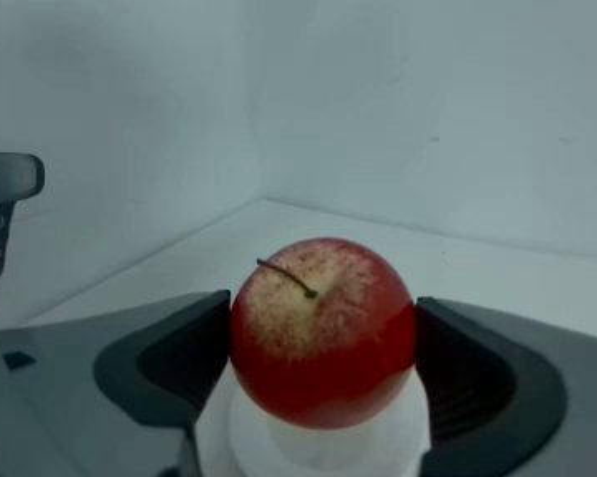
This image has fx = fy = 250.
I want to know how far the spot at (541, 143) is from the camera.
It's about 21.1 centimeters away.
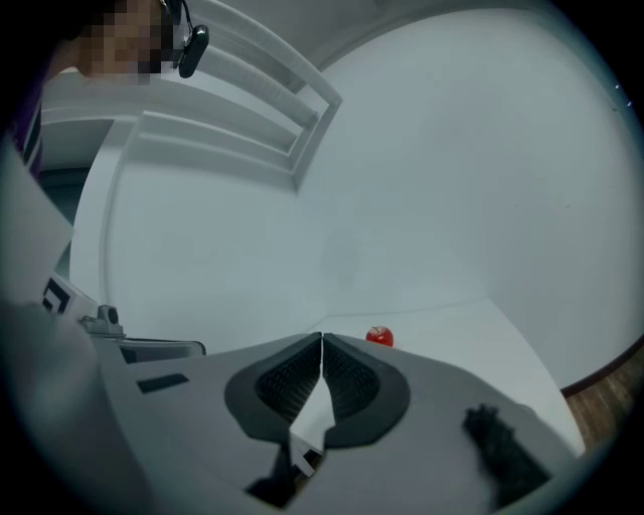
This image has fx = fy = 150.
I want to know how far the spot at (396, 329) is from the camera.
It's about 50.1 centimeters away.
